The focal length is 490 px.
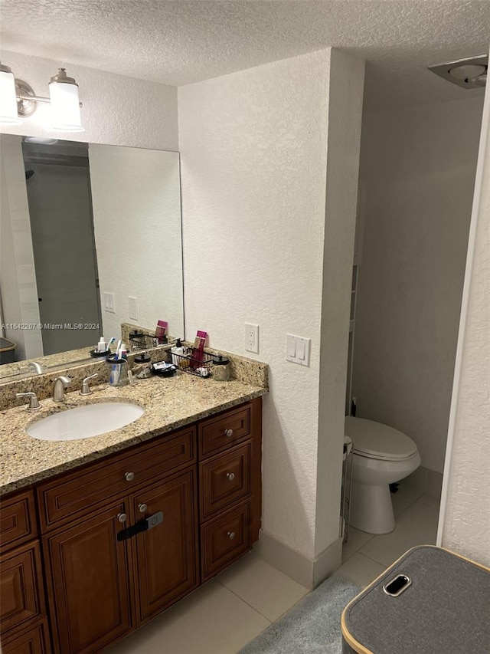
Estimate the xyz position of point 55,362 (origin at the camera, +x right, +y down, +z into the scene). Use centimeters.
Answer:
(-77, 14, 199)

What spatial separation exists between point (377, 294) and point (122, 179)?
1.59 meters

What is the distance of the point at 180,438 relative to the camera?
5.93 ft

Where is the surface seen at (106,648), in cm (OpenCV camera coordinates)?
(-49, 112, 171)

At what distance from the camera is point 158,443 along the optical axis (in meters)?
1.73

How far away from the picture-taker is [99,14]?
1371 mm

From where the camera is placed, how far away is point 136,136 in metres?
2.11

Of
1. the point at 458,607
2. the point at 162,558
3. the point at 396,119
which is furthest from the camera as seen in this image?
the point at 396,119

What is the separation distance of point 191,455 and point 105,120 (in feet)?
4.55

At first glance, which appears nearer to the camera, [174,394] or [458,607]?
[458,607]

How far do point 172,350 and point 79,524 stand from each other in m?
0.99

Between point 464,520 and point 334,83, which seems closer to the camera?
point 464,520

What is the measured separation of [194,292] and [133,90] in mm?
906

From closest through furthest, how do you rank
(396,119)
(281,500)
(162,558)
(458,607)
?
(458,607) < (162,558) < (281,500) < (396,119)

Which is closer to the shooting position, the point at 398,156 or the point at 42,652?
the point at 42,652

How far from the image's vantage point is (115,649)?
1812 millimetres

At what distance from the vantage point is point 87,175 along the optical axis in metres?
2.00

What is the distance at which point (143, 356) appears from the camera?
2.26 m

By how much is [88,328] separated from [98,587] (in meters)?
1.00

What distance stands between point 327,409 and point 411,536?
3.32ft

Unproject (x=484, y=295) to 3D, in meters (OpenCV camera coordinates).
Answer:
(0.56, -0.07, 1.15)

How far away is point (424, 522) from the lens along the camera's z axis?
2.59m

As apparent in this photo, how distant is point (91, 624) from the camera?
1646mm
